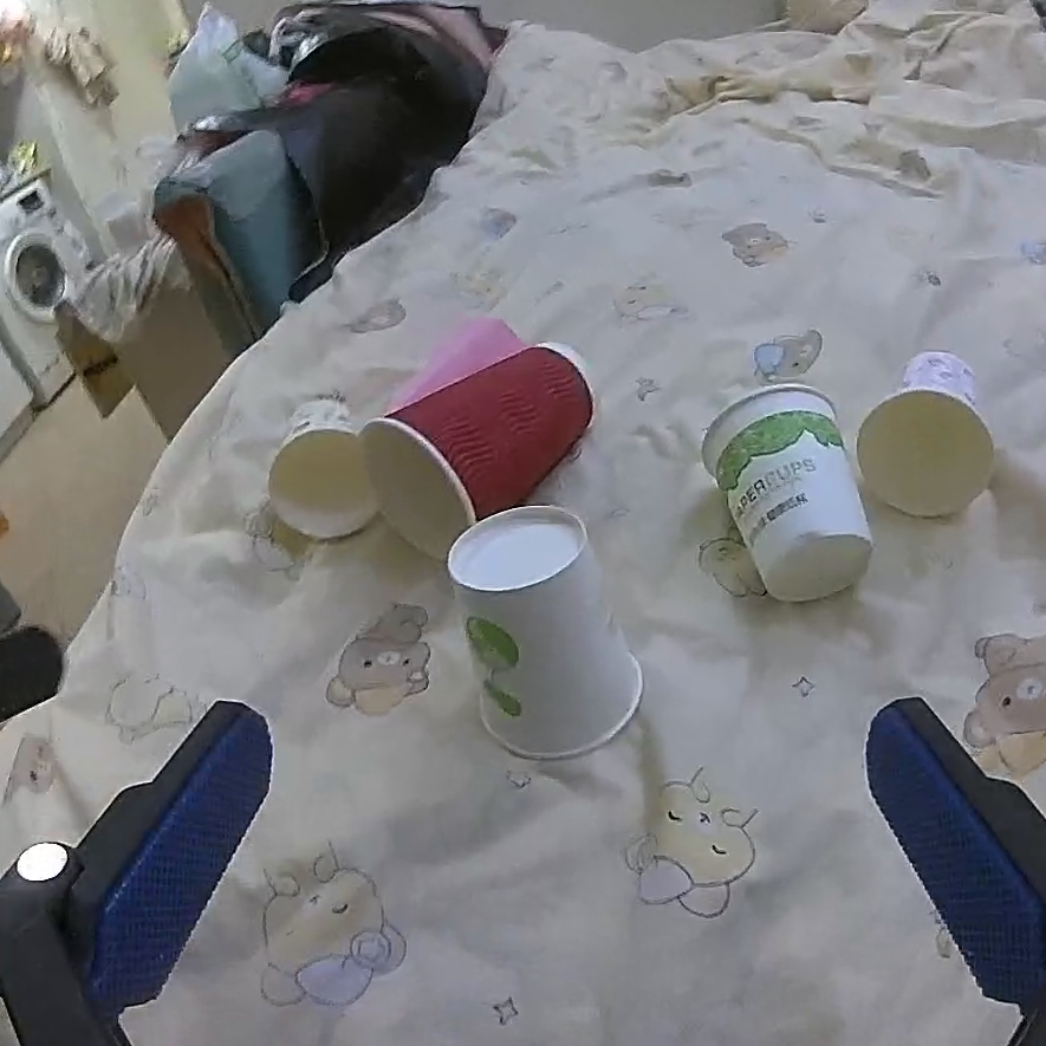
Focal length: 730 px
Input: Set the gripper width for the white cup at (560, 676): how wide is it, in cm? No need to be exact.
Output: 5cm
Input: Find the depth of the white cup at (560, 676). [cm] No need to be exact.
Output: 27cm.
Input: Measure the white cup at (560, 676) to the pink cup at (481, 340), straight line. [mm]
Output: Somewhere around 256mm.
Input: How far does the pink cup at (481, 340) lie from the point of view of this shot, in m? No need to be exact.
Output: That's 0.45m.
